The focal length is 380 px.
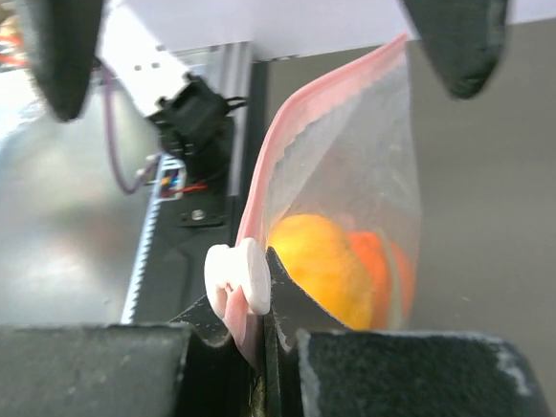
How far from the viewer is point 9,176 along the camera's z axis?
0.64m

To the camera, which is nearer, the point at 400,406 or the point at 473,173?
the point at 400,406

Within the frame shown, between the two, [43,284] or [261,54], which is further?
[261,54]

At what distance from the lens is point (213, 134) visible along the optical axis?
1.580ft

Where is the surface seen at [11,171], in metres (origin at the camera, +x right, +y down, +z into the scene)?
(-0.473, -0.065, 0.645)

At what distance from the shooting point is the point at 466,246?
42.6 cm

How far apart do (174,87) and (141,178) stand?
7.82 inches

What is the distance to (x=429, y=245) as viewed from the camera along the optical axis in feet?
1.43

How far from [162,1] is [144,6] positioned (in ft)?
0.11

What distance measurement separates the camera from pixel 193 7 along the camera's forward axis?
67.2 centimetres

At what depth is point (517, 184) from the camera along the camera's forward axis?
45.5cm

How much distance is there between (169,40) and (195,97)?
1.213 ft

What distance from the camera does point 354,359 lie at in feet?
0.11

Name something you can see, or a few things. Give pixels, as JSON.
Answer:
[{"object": "white slider", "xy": [238, 277]}]

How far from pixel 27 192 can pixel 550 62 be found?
838mm

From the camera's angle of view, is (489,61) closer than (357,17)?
Yes

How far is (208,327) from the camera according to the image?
0.07 metres

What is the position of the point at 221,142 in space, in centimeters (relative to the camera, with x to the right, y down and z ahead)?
(-7.9, -9.3, 52.2)
